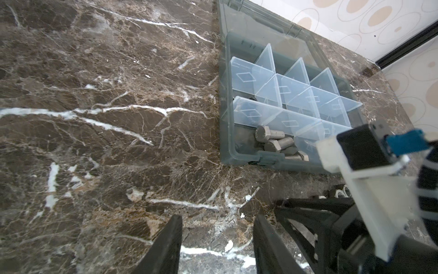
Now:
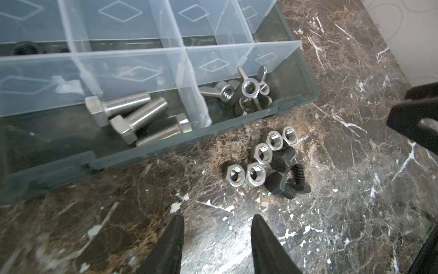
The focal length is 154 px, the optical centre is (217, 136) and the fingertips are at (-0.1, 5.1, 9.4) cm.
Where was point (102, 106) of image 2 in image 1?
[269, 132]
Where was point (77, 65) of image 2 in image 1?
[277, 113]
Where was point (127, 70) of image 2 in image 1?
[290, 120]
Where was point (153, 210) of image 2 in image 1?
[275, 202]
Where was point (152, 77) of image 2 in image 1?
[292, 126]
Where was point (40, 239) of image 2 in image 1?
[227, 188]
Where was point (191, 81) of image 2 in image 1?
[315, 137]
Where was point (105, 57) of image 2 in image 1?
[291, 114]
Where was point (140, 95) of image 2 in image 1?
[281, 132]
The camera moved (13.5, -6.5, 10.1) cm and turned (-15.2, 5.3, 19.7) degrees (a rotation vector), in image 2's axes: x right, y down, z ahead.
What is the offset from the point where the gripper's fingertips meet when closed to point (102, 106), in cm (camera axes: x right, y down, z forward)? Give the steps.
In image 1: (269, 132)
Lens distortion: small
With the camera's turn undone = (269, 132) rotated by (15.2, -5.3, -19.7) degrees = (245, 75)
Parallax in x = 245 - 102 = 143 px
Pixels from centre = 245 - 217 = 28 px
Depth = (focal length * move right - pixels from centre * move ahead) / parallax = (154 * 13.5 - 28 * 10.1) / 143 = (2079 - 282.8) / 143 = 1796.2 / 143 = 12.6 cm
Right of the camera ~ -9.4 cm
Down from the camera ~ -2.3 cm
Offset = (right, down, depth) - fingertips = (-9.4, -2.3, 12.6) - (-0.1, 5.1, 9.4) = (-9.3, -7.4, 3.2) cm
If I closed now, would that point be between the fingertips? no
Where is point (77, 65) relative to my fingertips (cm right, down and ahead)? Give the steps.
In image 1: (277, 113)
Lens distortion: small
With the camera's turn undone = (277, 113) rotated by (15.2, -5.3, -19.7) degrees = (247, 52)
Parallax in x = 247 - 77 = 170 px
Pixels from centre = 247 - 217 = 30 px
Depth = (focal length * move right - pixels from centre * move ahead) / parallax = (154 * 13.5 - 30 * 10.1) / 170 = (2079 - 303) / 170 = 1776 / 170 = 10.4 cm
Right of the camera ~ -9.5 cm
Down from the camera ~ -4.5 cm
Offset = (right, down, depth) - fingertips = (-9.5, -4.5, 10.4) - (-0.1, 5.1, 9.4) = (-9.4, -9.6, 1.0) cm
If I closed now, would that point be between the fingertips? no
